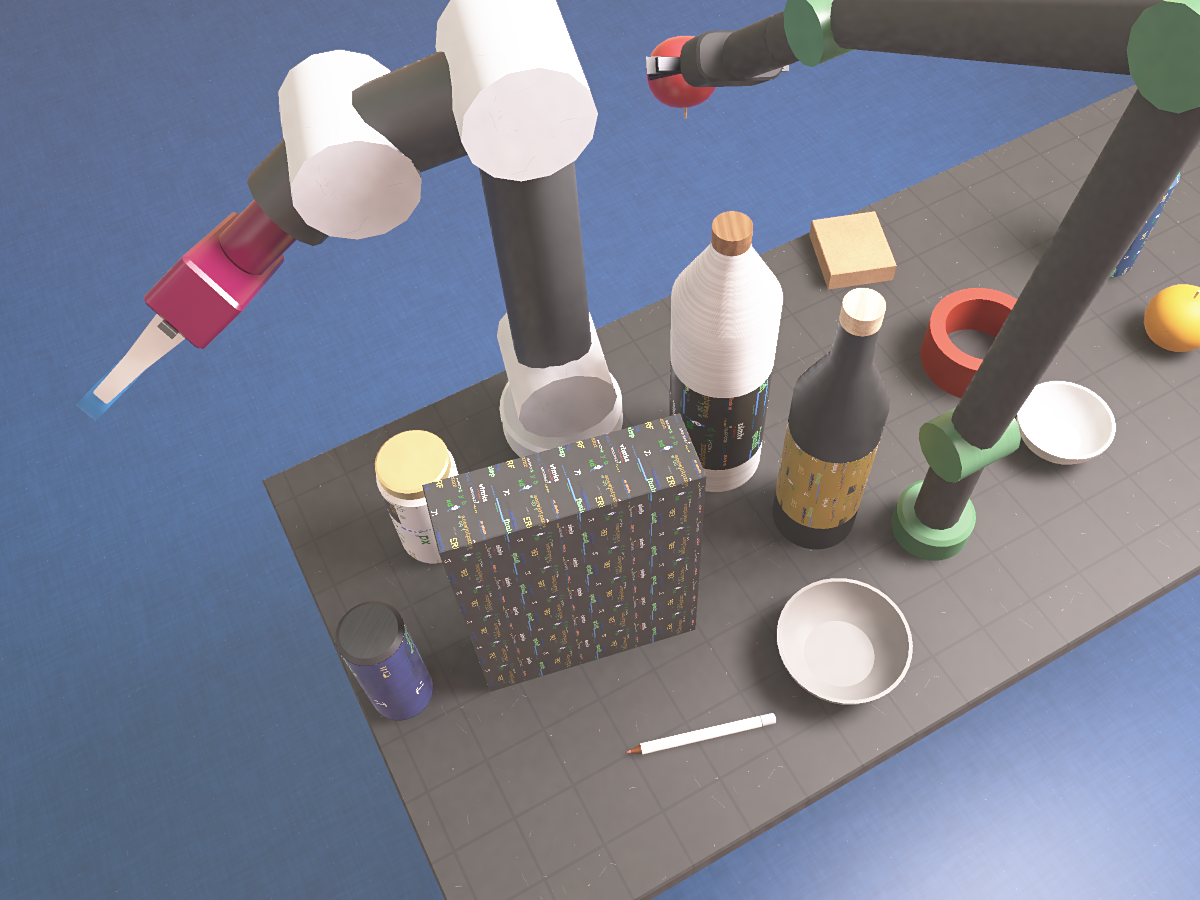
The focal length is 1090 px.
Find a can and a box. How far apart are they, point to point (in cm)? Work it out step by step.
Can: at (384, 659), depth ≈ 82.2 cm
Box: at (574, 549), depth ≈ 77.2 cm
Difference in the image plane ≈ 16.9 cm
Depth difference = 82.2 - 77.2 = 5.0 cm
Total distance = sqrt(difference in the image plane^2 + depth difference^2) = sqrt(16.9^2 + 5.0^2) = 17.6 cm
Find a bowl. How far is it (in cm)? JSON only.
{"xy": [1065, 423], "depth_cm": 105.6}
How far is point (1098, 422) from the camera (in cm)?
103.6
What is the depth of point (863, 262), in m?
1.15
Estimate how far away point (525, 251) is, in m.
0.83
